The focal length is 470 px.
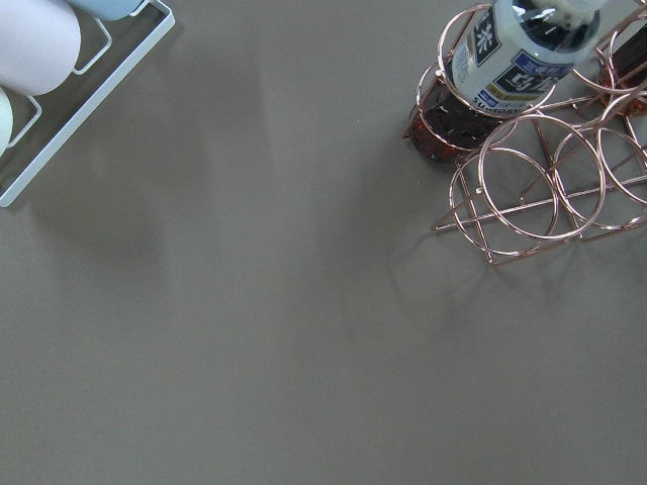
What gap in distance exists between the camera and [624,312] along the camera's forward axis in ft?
1.356

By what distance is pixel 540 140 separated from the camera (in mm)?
440

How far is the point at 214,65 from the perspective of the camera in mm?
432

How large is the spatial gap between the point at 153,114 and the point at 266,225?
14.3 cm

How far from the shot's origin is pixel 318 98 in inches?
17.05

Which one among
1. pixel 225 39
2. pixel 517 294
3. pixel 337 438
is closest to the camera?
pixel 337 438

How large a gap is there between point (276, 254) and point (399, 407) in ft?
0.534

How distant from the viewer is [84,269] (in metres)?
0.388

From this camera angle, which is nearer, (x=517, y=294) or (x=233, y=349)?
(x=233, y=349)

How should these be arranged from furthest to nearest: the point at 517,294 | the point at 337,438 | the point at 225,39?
the point at 225,39
the point at 517,294
the point at 337,438

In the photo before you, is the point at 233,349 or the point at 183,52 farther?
the point at 183,52

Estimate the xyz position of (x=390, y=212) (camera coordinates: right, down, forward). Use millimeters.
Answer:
(59, -29, 417)

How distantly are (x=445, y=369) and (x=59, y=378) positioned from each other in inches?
12.24

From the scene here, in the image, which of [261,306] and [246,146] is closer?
[261,306]

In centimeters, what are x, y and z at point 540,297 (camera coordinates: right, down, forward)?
(18.9, 4.6, 41.1)

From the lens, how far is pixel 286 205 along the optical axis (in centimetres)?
41.1

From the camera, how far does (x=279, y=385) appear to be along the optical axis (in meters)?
0.381

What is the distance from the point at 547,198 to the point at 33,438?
473mm

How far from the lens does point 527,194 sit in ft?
1.406

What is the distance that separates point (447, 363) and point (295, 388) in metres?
0.128

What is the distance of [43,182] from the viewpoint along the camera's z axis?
0.400m

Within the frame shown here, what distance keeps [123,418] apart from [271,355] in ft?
0.406

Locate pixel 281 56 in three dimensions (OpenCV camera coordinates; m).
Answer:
(-0.040, -0.177, 0.439)
